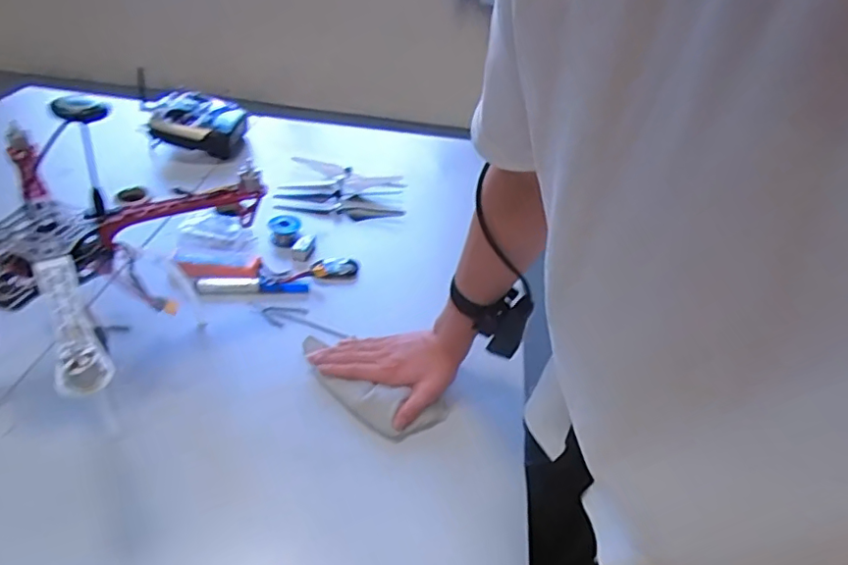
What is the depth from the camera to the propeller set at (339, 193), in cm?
109.0
